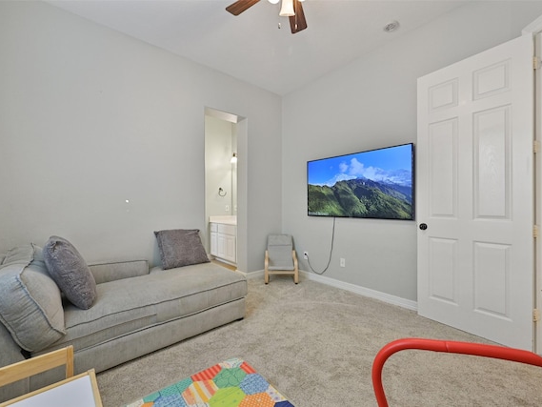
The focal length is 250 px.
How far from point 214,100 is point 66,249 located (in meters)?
2.54

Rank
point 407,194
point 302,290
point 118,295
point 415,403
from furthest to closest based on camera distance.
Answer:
1. point 302,290
2. point 407,194
3. point 118,295
4. point 415,403

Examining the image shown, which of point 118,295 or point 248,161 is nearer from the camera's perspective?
point 118,295

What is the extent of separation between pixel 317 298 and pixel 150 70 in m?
3.40

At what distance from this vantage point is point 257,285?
11.5 feet

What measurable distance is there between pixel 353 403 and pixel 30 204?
9.79 feet

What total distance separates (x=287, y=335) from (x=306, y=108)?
3.17 metres

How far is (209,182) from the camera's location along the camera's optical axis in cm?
518

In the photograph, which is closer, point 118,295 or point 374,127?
point 118,295

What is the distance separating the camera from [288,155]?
164 inches

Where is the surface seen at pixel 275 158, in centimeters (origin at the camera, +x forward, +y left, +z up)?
(420, -7, 76)

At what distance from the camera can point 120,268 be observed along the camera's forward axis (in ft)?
8.05

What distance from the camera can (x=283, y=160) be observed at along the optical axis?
425cm

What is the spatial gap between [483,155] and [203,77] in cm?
323

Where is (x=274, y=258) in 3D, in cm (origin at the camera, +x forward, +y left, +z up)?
(380, -5, -85)

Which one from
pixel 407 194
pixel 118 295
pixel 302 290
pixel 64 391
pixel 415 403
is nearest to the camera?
pixel 64 391

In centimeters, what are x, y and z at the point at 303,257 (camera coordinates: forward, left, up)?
(393, -51, -86)

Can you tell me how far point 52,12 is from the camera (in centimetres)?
226

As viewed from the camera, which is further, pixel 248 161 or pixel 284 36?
pixel 248 161

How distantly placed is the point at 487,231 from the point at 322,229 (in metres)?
1.85

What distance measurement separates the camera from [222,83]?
3.50 m

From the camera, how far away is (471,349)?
0.72m

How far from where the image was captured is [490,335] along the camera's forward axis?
83.8 inches
